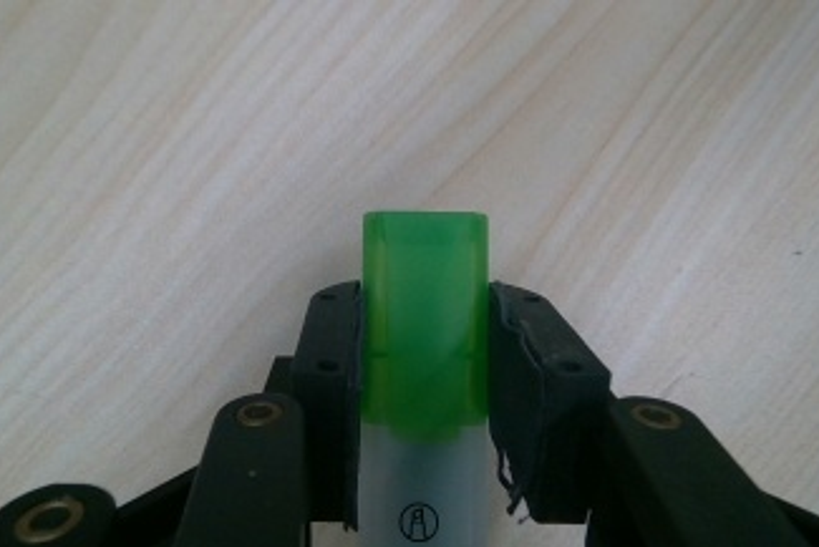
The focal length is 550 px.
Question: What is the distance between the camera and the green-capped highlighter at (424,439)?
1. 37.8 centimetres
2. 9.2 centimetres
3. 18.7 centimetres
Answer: 2. 9.2 centimetres

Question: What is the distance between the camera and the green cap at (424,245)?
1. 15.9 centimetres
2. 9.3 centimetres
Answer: 2. 9.3 centimetres

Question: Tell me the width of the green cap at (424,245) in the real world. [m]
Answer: 0.020 metres

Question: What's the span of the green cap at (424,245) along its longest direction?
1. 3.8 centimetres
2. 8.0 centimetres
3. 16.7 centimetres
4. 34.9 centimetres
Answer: 1. 3.8 centimetres

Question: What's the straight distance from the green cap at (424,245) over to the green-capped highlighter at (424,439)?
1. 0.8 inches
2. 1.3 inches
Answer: 2. 1.3 inches

